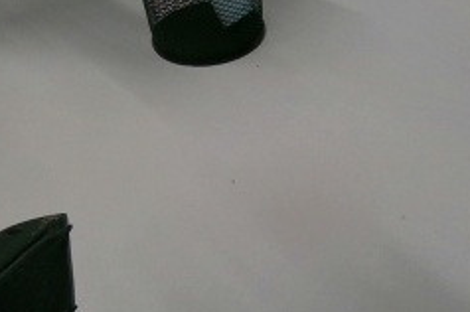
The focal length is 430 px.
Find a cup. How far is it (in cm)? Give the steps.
Pixel: (202, 6)
Endpoints: (145, 11), (261, 11)
Size in the image = 261 - 145 = 116 px
Real size ≈ 7.8 cm
Depth = focal length · real size / size in the image = 430 · 7.8 / 116 = 28.9 cm
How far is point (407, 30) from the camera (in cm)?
29.4
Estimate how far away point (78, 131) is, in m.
0.260
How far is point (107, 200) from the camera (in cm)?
22.2
